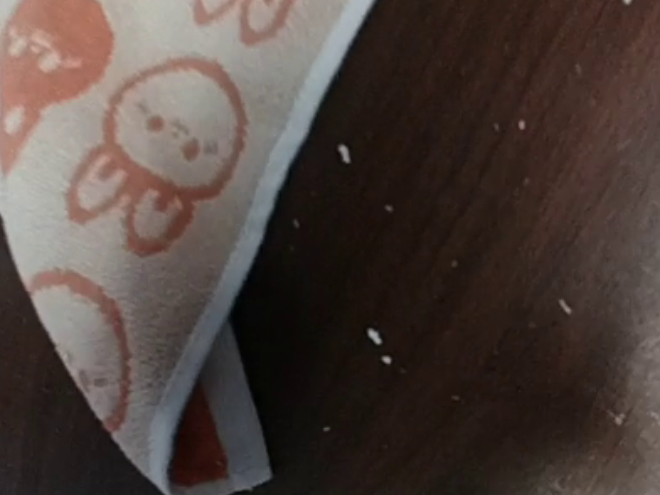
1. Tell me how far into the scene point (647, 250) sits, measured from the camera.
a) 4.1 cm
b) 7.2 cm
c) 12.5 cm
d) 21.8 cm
c)
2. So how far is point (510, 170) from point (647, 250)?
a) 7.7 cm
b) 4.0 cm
b)
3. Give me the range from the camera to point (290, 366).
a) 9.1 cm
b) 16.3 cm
b)
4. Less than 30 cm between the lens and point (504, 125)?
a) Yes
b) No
a)
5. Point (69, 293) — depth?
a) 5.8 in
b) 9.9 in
a)
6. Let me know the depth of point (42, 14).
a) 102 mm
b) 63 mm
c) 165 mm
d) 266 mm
c)
